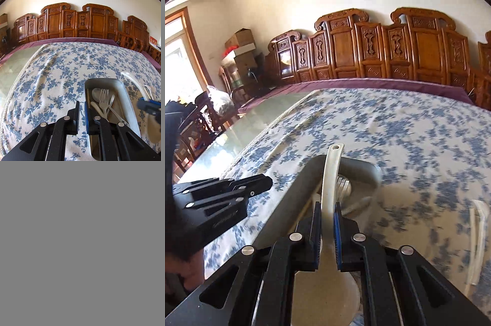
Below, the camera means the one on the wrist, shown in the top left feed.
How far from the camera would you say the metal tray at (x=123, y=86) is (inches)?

~8.0in

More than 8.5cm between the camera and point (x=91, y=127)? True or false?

false

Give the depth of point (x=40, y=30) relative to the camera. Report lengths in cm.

~96.8cm

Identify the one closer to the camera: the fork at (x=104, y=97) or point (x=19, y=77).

the fork at (x=104, y=97)

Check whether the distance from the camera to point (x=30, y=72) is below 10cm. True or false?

false

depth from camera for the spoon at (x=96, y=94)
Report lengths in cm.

~21.9cm

